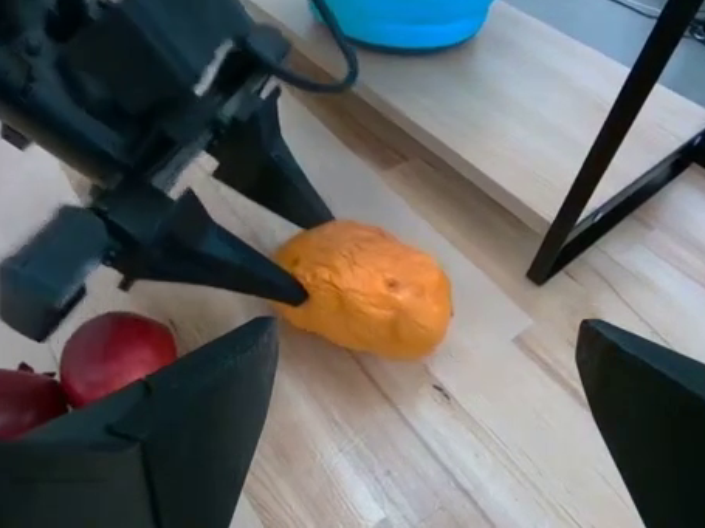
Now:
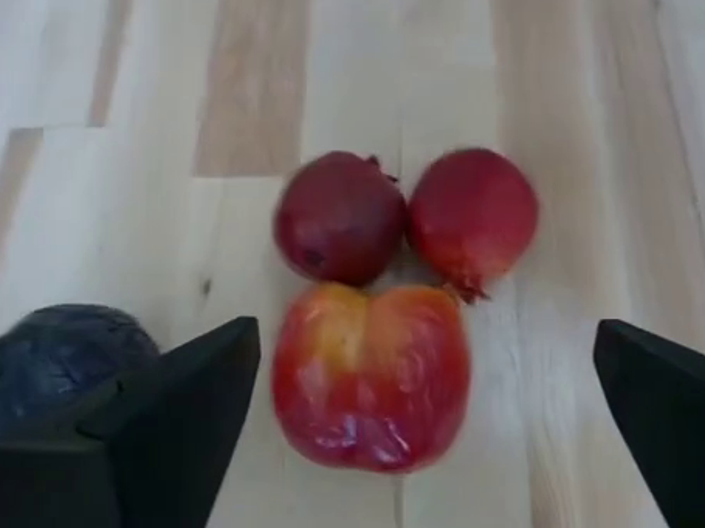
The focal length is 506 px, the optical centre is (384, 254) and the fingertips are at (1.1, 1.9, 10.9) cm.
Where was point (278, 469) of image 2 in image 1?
out of view
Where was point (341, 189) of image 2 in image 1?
out of view
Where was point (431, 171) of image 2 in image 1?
[69, 347]
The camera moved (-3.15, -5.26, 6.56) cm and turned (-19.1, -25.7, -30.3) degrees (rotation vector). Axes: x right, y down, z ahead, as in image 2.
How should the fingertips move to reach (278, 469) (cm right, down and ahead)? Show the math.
In image 1: out of view, so can't triangulate
Depth ≈ 17.4 cm
Right of the camera = (x − centre x) × depth ÷ focal length = (278 − 384) × 17.4 ÷ 506 = -3.6 cm
Down from the camera = (y − centre y) × depth ÷ focal length = (469 − 254) × 17.4 ÷ 506 = 7.4 cm
From the fingertips = (right, down, depth) − fingertips = (-3.6, 7.4, 17.4) − (1.1, 1.9, 10.9) = (-4.7, 5.5, 6.5) cm
Is that point where the fingertips would close? no
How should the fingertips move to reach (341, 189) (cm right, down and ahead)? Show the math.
In image 1: out of view, so can't triangulate
Depth ≈ 16.3 cm
Right of the camera = (x − centre x) × depth ÷ focal length = (341 − 384) × 16.3 ÷ 506 = -1.4 cm
Down from the camera = (y − centre y) × depth ÷ focal length = (189 − 254) × 16.3 ÷ 506 = -2.1 cm
From the fingertips = (right, down, depth) − fingertips = (-1.4, -2.1, 16.3) − (1.1, 1.9, 10.9) = (-2.5, -4.0, 5.4) cm
Is that point where the fingertips would close? no
